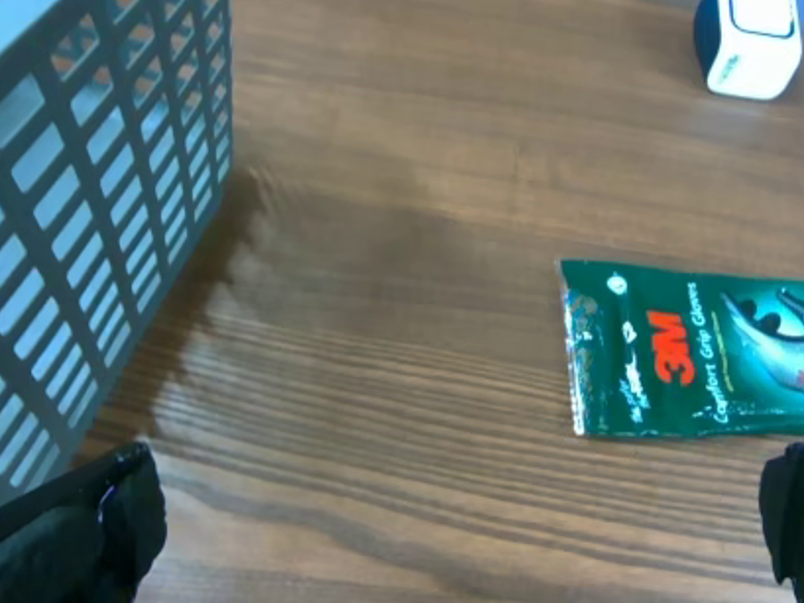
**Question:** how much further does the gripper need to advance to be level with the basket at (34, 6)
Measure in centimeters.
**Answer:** 15.2

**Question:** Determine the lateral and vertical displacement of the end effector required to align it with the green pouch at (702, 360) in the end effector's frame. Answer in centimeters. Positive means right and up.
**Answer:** 16.7, -20.1

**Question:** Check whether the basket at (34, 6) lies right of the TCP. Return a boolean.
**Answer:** false

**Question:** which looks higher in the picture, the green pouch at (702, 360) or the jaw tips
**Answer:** the green pouch at (702, 360)

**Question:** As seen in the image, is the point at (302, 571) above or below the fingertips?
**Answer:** below

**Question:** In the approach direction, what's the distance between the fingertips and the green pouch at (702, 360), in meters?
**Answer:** 0.308

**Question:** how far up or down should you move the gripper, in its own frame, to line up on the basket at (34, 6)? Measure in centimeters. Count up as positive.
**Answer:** 5.3

